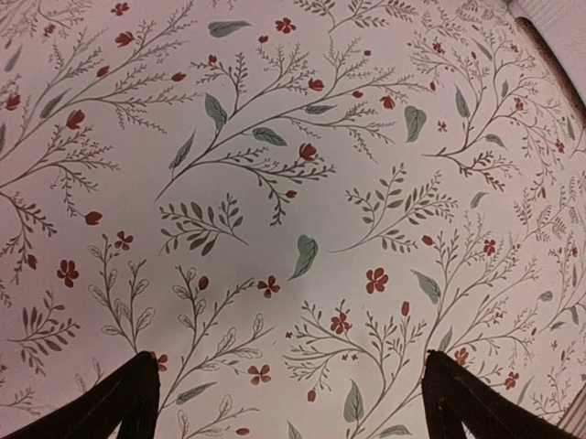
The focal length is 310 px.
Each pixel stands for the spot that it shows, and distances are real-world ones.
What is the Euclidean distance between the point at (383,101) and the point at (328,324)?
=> roughly 161 mm
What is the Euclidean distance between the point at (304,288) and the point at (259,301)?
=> roughly 28 mm
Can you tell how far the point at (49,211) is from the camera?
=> roughly 164 mm
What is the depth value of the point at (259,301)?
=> roughly 178 mm
